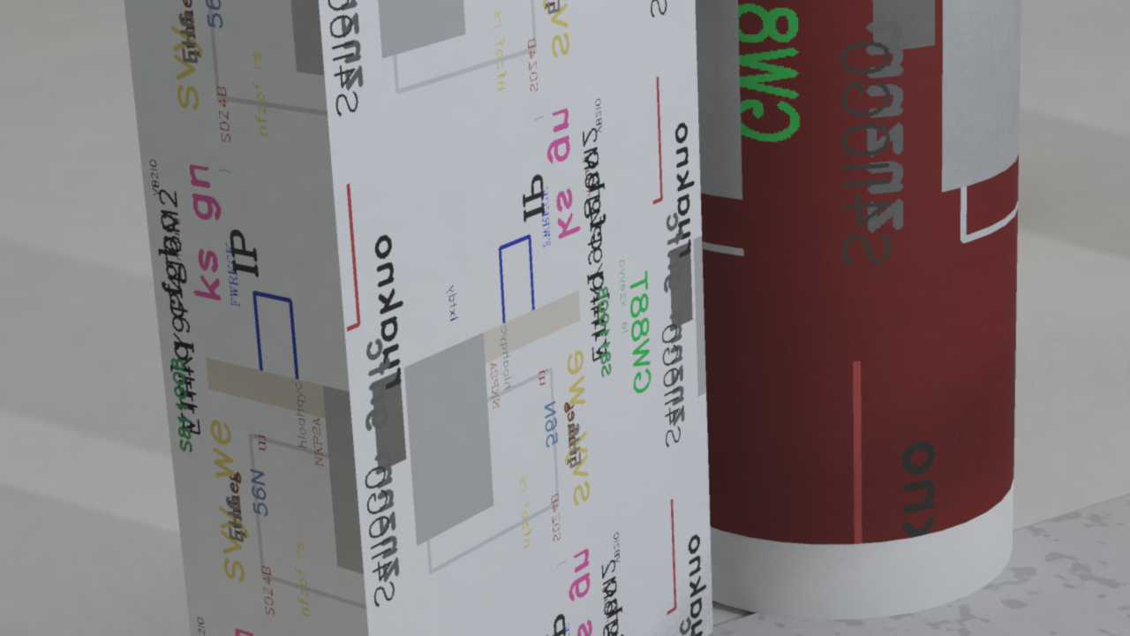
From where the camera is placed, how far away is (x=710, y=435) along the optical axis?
43.5 centimetres

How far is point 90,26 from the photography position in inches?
40.10

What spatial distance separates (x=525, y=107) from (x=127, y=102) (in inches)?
21.71

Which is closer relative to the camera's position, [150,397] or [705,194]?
[705,194]

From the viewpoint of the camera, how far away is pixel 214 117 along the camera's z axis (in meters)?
0.327

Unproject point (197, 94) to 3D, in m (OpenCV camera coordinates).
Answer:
(-0.051, -0.031, 0.328)

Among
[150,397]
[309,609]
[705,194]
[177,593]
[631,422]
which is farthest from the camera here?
[150,397]

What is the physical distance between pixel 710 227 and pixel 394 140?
108 mm

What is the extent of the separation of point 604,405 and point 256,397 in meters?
0.062

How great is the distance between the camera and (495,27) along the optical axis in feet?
1.112

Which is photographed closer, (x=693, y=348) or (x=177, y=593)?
(x=693, y=348)

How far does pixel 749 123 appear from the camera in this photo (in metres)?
0.410

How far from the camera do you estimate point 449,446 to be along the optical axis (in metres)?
0.346

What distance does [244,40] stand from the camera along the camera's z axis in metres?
0.320

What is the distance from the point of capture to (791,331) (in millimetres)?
419

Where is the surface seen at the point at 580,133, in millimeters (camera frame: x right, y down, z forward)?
(2, -28, 359)

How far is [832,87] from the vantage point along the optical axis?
15.90 inches

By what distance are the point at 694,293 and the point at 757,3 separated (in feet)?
0.170

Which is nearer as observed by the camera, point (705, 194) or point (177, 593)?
point (705, 194)

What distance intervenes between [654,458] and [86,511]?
0.165m

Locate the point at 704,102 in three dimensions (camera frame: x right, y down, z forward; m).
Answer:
(0.024, -0.037, 0.414)

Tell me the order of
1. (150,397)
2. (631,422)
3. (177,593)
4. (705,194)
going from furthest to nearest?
1. (150,397)
2. (177,593)
3. (705,194)
4. (631,422)

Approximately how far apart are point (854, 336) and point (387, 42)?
0.129 m
